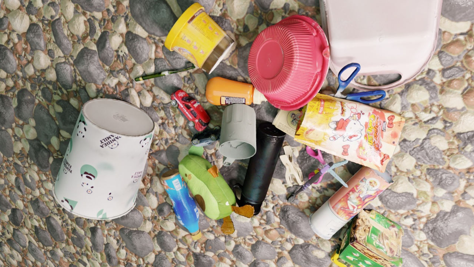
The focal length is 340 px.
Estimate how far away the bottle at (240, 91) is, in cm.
79.1
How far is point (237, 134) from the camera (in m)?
0.76
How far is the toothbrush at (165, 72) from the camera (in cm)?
86.6
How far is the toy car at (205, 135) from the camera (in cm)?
87.7
